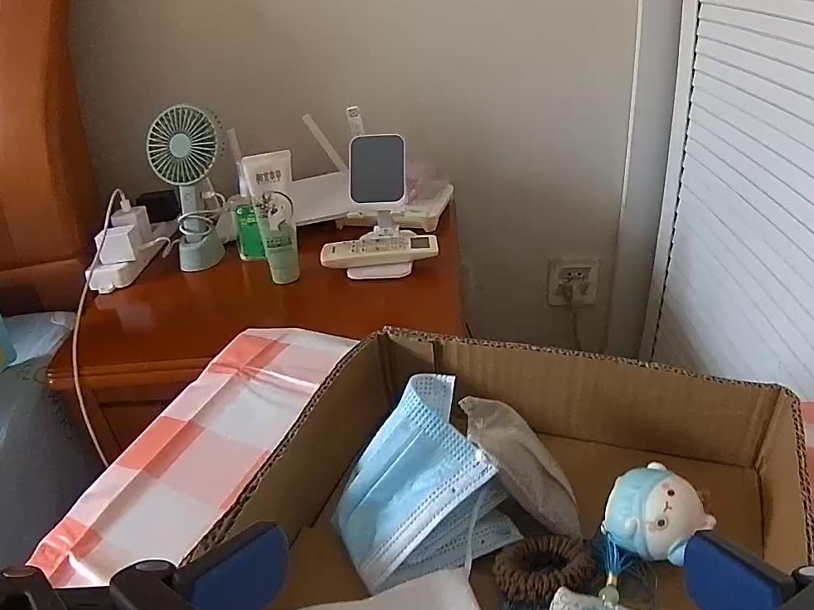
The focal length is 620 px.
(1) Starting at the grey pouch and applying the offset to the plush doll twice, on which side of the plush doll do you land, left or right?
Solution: right
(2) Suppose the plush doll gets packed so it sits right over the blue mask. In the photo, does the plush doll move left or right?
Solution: left
